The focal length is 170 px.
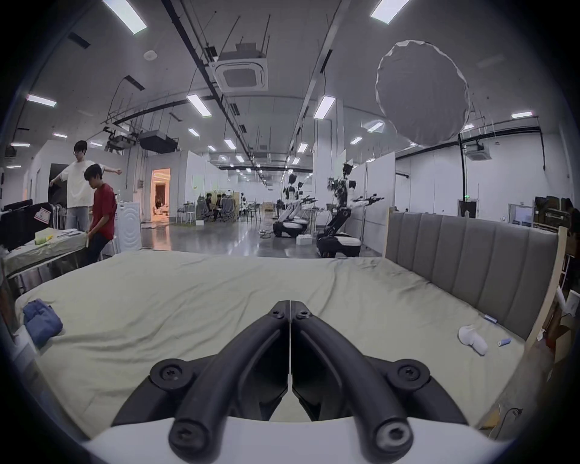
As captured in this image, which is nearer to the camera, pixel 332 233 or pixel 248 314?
pixel 248 314

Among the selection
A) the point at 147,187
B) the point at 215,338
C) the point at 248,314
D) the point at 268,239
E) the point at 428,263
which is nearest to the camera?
the point at 215,338

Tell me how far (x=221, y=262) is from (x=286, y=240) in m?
3.150

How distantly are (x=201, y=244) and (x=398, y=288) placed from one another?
366.5cm

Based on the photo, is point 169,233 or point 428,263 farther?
point 169,233

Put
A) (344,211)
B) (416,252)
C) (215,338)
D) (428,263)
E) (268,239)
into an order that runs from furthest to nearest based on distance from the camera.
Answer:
(268,239), (344,211), (416,252), (428,263), (215,338)

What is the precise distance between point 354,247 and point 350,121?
6.452 metres

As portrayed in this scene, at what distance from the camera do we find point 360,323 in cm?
45.0

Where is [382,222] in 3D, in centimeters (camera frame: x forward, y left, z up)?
(273.9, -162.1, 17.2)

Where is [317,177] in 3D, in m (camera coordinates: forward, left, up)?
(6.176, -1.052, 2.061)

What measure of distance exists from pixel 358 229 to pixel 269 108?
20.374 feet

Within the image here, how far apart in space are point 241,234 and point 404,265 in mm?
4168

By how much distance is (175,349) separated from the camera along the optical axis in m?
0.282

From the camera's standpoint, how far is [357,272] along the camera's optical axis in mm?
883

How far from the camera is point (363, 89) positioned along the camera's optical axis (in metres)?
4.288

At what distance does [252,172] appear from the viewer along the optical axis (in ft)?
24.837

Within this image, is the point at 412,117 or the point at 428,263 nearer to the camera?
the point at 428,263

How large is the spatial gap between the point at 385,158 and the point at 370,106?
16.373ft

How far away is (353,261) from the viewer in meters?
1.073

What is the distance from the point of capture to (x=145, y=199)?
580.7 cm

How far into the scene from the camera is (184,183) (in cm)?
611.2

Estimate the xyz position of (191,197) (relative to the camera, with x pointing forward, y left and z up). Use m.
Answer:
(6.499, 4.209, 1.516)

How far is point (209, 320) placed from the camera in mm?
424
